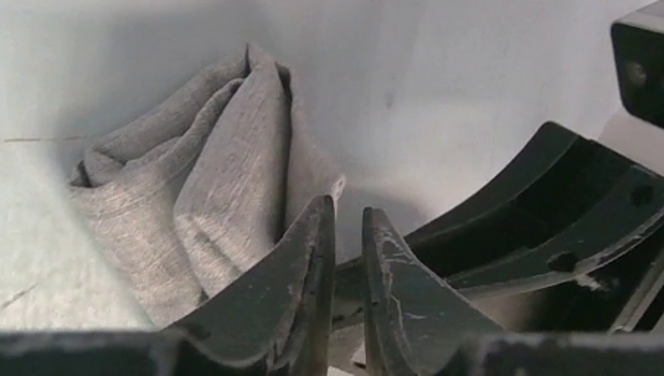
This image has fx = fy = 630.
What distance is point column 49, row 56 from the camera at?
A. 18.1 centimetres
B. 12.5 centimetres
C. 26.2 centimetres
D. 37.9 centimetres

A.

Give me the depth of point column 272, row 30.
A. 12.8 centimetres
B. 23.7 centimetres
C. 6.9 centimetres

B.

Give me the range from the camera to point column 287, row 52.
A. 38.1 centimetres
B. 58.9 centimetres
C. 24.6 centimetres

C.

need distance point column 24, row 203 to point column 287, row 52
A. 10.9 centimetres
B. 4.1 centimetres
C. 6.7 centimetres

A.

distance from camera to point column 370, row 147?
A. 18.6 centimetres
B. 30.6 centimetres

B.

